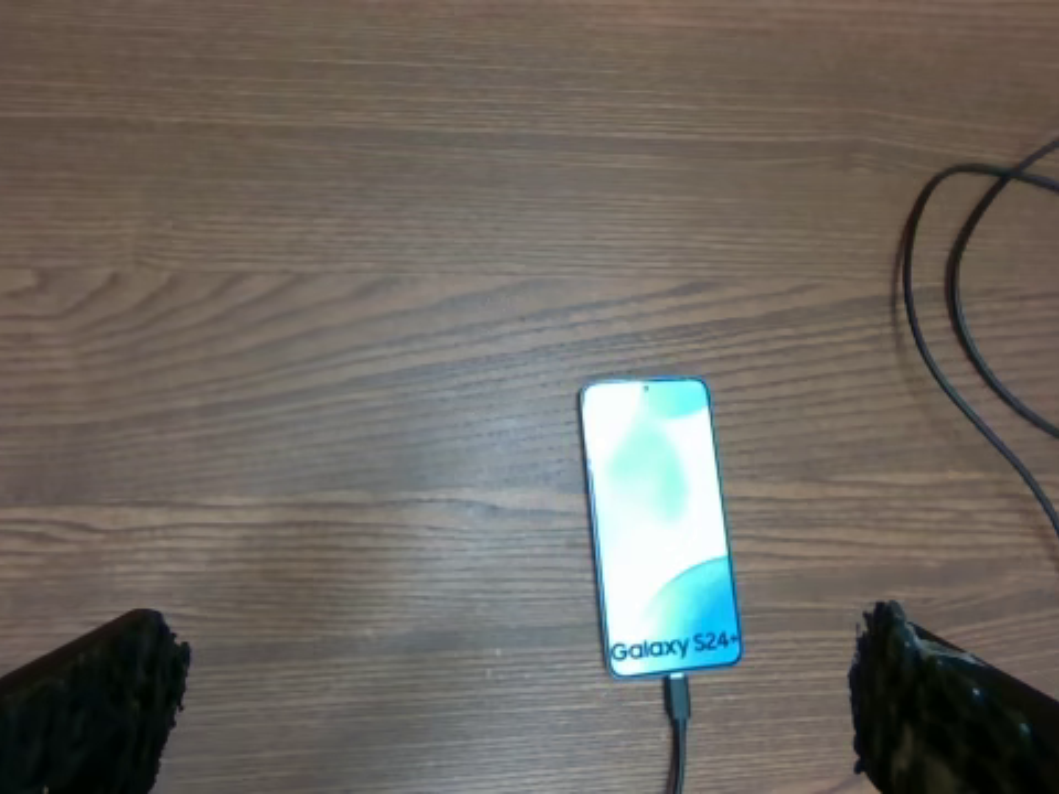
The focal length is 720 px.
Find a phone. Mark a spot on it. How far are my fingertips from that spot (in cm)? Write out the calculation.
Where the fingertips would meet: at (520, 652), depth ≈ 9.5 cm
Phone: at (669, 614), depth ≈ 38.0 cm
Forward = object depth − fingertip depth = 38.0 − 9.5 = 28.5 cm
Right of the fingertips ≈ 7.6 cm
Down from the fingertips ≈ 8.1 cm
Straight-line distance = √(forward² + right² + down²) = √(28.5² + 7.6² + 8.1²) = 30.6 cm
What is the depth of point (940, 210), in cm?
47.3
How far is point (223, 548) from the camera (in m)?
0.357
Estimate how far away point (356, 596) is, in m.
0.363
